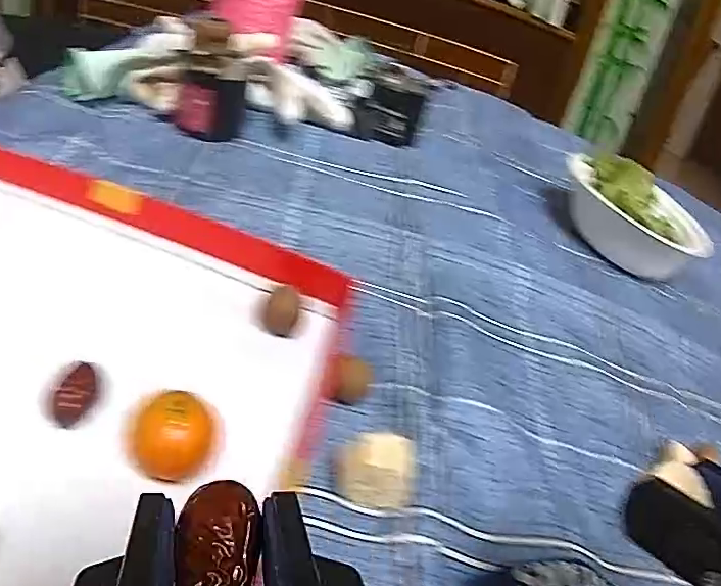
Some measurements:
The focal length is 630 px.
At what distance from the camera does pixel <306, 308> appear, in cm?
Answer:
31.9
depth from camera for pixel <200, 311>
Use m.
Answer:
0.292
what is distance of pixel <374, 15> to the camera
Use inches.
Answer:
47.5
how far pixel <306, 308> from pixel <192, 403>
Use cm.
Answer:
11.5
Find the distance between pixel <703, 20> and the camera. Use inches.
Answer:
44.5
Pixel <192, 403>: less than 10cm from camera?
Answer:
Nope
